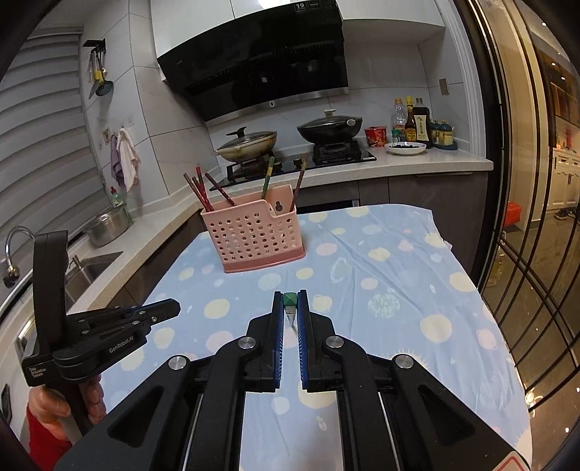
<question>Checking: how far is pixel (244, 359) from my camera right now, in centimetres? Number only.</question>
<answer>6.9</answer>
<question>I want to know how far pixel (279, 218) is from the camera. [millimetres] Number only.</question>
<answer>428</answer>
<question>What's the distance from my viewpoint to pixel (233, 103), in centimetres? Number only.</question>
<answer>108.8</answer>
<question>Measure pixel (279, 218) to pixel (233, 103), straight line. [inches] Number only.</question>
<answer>41.7</answer>
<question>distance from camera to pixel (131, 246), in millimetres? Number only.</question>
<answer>633</answer>
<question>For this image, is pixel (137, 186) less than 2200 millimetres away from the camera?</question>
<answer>Yes</answer>
